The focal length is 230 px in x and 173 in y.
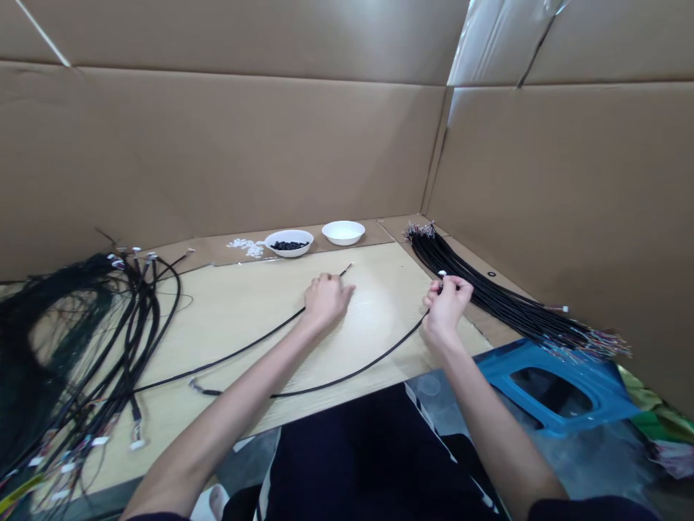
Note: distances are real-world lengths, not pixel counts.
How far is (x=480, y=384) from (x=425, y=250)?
0.41 m

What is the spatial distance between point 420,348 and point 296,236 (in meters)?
0.47

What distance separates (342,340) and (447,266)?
0.34 m

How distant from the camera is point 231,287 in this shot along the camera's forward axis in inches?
21.20

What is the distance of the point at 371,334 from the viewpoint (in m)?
0.43

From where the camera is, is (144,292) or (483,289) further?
(144,292)

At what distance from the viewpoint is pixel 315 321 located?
1.244 ft

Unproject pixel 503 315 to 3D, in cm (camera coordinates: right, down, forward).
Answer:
(30.3, 14.1, 42.6)

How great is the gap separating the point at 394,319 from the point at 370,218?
0.51 metres

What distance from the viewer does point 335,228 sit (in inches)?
24.83

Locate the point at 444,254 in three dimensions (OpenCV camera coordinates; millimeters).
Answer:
(254, -20, 586)

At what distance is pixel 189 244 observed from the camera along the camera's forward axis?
68.0cm

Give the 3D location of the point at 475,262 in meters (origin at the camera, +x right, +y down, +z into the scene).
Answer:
(0.331, 0.006, 0.571)

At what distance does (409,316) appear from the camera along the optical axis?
0.46 meters

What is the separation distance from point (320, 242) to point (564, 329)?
57.6cm

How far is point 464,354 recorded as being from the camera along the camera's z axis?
0.966 feet

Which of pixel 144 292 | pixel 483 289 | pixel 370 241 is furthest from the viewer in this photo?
pixel 370 241

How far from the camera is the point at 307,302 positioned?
42.5 cm

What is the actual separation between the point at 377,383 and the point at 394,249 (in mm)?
418

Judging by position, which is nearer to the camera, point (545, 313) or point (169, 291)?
point (545, 313)

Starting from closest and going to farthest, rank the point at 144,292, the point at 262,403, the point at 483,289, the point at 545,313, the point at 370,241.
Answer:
the point at 262,403 < the point at 545,313 < the point at 483,289 < the point at 144,292 < the point at 370,241

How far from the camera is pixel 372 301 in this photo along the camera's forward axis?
1.608 ft
